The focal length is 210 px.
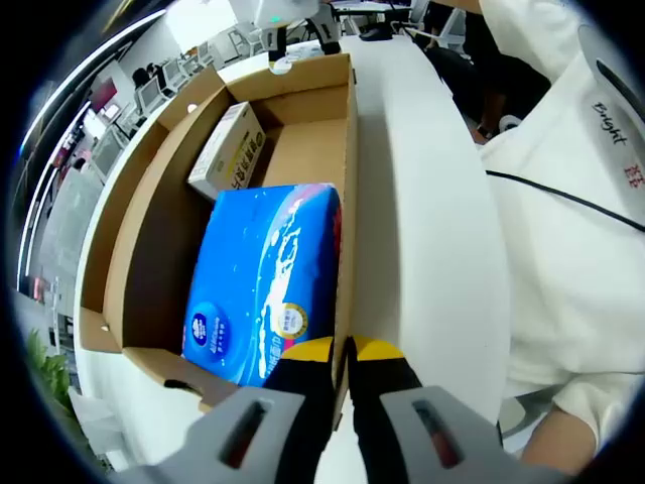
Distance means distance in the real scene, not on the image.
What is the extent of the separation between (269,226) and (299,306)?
5.2cm

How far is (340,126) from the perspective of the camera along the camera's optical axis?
22.9cm

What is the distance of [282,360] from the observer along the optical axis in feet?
0.258

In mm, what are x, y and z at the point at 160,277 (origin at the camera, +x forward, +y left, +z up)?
(126, 144, -26)

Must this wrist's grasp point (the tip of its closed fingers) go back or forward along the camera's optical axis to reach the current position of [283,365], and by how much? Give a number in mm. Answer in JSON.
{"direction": "back", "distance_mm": 49}

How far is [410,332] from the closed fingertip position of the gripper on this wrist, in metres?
0.064

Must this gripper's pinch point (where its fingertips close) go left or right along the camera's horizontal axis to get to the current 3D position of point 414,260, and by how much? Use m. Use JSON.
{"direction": "right", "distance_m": 0.065}

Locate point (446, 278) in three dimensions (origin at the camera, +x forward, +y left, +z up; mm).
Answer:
(155, -88, -27)

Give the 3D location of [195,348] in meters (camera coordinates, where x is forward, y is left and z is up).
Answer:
(0.105, 0.095, -0.068)

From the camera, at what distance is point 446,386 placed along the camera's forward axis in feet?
0.406

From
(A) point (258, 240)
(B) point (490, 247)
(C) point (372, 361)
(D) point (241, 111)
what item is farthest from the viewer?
(D) point (241, 111)

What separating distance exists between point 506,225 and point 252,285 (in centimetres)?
22.4

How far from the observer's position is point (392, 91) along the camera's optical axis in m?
0.257

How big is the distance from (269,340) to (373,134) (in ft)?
0.755

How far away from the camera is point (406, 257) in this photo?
6.58 inches

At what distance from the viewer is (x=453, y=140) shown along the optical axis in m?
0.206

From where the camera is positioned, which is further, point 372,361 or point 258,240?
point 258,240

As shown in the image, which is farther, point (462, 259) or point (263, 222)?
point (462, 259)

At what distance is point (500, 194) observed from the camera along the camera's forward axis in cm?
17.3

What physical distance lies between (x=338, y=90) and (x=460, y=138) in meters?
0.156

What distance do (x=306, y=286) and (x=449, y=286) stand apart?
11.5 centimetres

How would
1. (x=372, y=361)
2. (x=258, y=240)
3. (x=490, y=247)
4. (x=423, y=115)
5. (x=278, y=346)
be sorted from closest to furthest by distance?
(x=372, y=361)
(x=278, y=346)
(x=258, y=240)
(x=490, y=247)
(x=423, y=115)

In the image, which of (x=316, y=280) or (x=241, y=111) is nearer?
(x=316, y=280)

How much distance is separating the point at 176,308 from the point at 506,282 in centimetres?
28.9

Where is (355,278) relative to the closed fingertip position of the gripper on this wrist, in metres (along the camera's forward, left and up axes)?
(0.039, -0.016, 0.024)

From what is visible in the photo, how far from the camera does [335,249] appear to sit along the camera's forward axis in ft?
0.436

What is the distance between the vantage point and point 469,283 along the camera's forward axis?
0.493 feet
